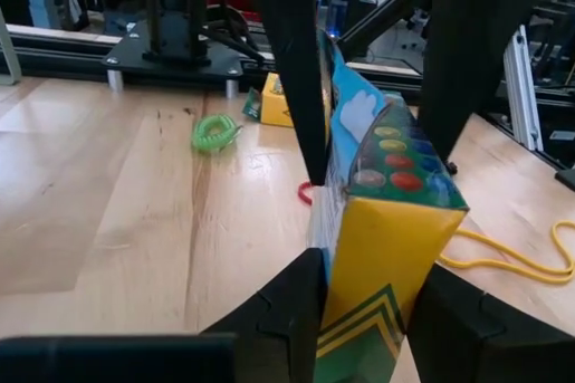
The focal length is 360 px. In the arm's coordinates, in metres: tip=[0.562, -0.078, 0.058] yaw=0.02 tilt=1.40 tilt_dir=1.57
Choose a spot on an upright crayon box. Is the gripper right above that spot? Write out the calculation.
Upright crayon box: pixel (386, 228)
Where the gripper would land: (361, 267)
Error right in the image: about -0.001 m
Error up in the image: about -0.024 m (measured parallel to the ground, though from here the point appears above the landing spot)
Image right, in the arm's axes = (cos(yaw), sin(yaw)) = (cos(0.02), sin(0.02)) = (1.000, 0.020)
Image up, in the arm's axes = (-sin(yaw), cos(yaw)) = (-0.020, 1.000)
Move = error right * image right + error up * image up = -0.001 * (1.000, 0.020) + (-0.024) * (-0.020, 1.000) = (-0.001, -0.024) m
Goal = tip + move = (0.562, -0.078) + (-0.001, -0.024) = (0.561, -0.102) m
Distance to move = sqrt((-0.001)^2 + (-0.024)^2) = 0.024 m
Lined up (within 0.02 m)? 0.024 >= 0.02, so no
